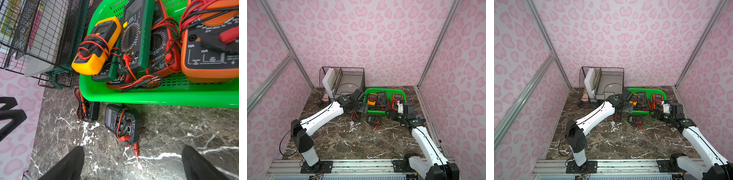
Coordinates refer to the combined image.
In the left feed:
the red multimeter at (x=160, y=46) forward distance from tips along the tool axis	0.175 m
forward gap from the gripper tips along the tool axis to the orange multimeter at (x=219, y=46)	0.069 m
lateral correction for the orange multimeter at (x=219, y=46)	Right 0.100 m
end effector aim correction toward the dark green multimeter at (x=136, y=33)	Right 0.005 m, up 0.091 m
the red multimeter at (x=160, y=46) lateral offset from jaws	Right 0.057 m
the dark green multimeter at (x=136, y=33) ahead of fingertips along the tool axis	0.172 m
